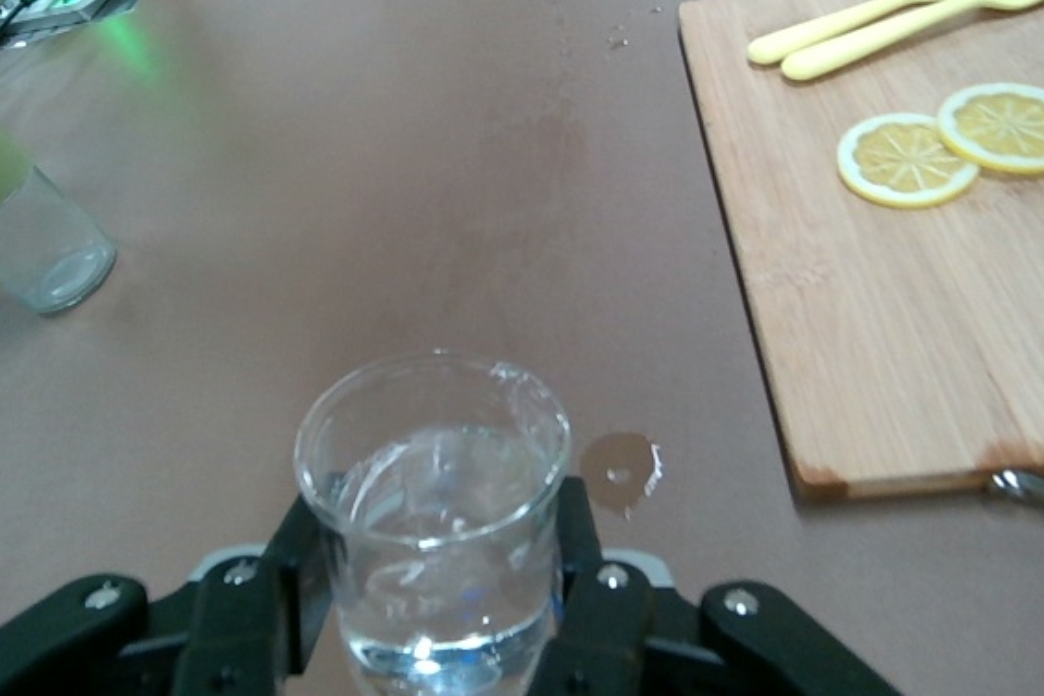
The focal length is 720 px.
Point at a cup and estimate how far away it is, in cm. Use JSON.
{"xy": [432, 456], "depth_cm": 17.1}
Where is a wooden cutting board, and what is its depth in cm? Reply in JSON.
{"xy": [922, 334], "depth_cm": 27.1}
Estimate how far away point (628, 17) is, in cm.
50.4
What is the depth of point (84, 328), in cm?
46.3
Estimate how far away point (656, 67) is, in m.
0.458
